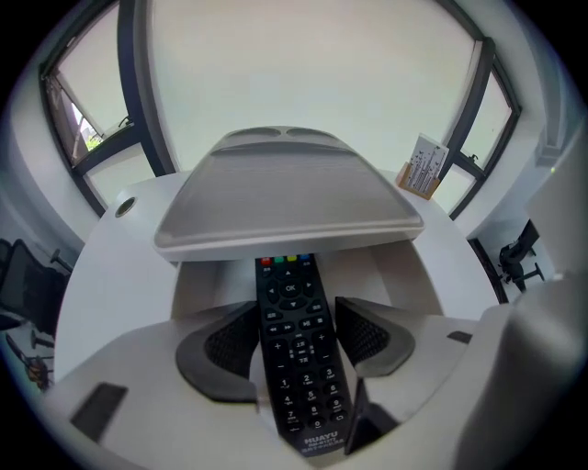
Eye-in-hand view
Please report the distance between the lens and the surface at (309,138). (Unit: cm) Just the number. 18.4
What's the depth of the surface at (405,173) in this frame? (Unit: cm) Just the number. 26.9
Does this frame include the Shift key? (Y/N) N.
